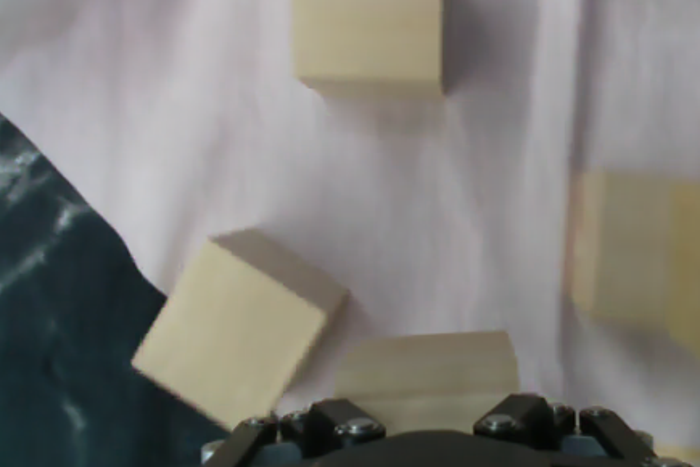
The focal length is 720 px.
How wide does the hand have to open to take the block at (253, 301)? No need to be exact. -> 6 centimetres.
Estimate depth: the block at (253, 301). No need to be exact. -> 29 centimetres.
